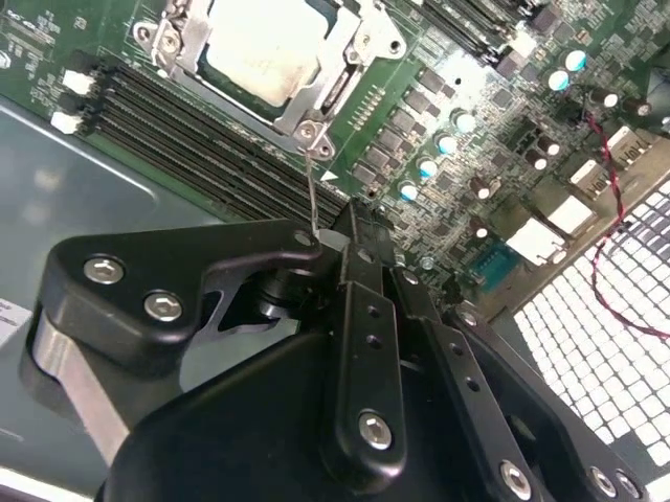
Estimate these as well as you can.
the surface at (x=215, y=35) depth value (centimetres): 17.2
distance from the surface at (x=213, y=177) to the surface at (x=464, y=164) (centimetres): 12.5
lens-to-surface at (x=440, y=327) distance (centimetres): 9.9
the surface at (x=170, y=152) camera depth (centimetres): 20.4
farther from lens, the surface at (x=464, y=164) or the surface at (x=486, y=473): surface at (x=464, y=164)
